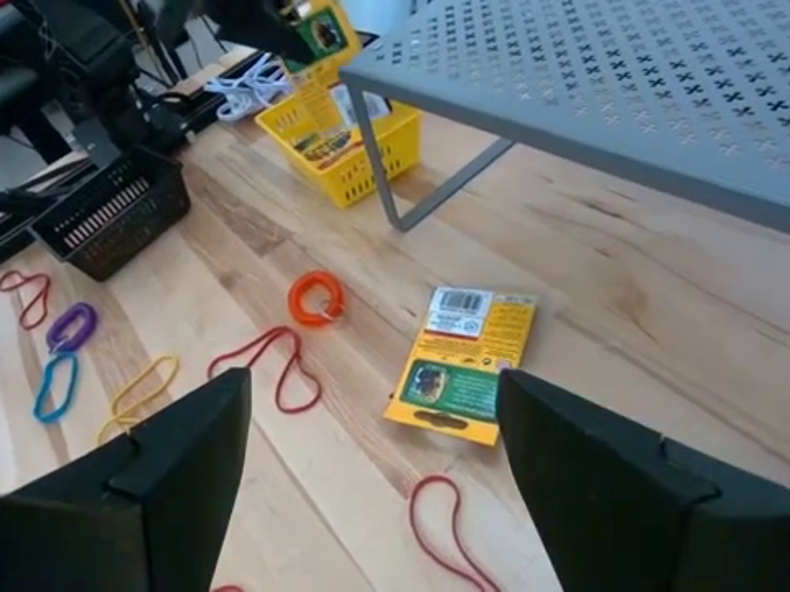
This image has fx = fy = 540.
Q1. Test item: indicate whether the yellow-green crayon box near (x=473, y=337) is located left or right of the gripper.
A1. right

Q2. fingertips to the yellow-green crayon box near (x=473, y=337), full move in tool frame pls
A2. right by 0.087 m, down by 0.094 m, forward by 0.228 m

